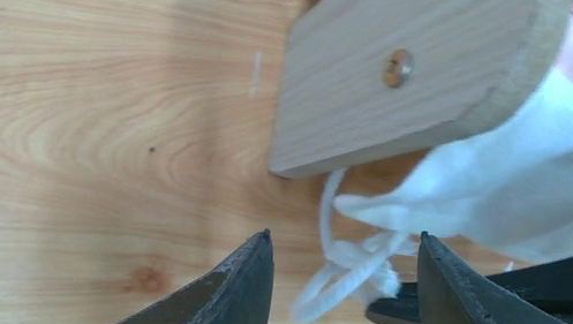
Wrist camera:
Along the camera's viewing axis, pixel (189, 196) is 0.22 m out.
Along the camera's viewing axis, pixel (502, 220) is 0.21 m out.
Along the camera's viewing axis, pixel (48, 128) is 0.20 m out.
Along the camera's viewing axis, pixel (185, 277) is 0.21 m out.
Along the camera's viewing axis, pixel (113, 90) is 0.21 m out.
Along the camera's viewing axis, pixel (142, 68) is 0.22 m out.
